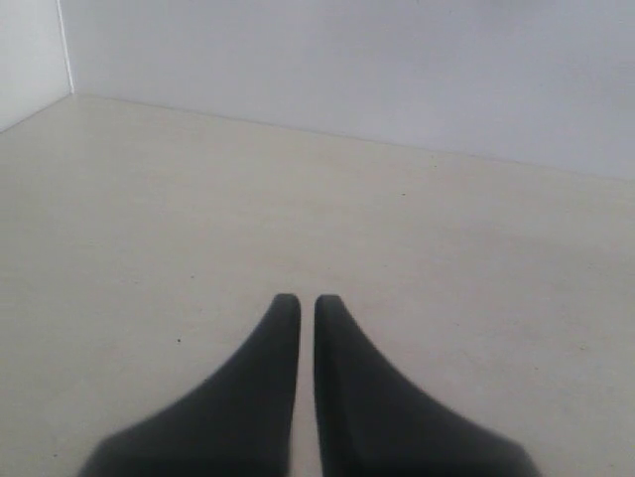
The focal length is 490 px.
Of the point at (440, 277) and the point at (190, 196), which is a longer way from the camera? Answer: the point at (190, 196)
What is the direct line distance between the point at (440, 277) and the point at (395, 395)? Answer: ~35.0 centimetres
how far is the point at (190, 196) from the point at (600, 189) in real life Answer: ~46.5 centimetres
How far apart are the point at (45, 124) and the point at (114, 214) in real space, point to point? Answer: ~22.0 centimetres
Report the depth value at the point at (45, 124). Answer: ~58.1 centimetres
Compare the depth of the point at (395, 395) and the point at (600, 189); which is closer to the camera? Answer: the point at (395, 395)
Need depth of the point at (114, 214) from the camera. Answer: ~44.5 centimetres
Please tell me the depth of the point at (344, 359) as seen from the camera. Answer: ~8.4 centimetres
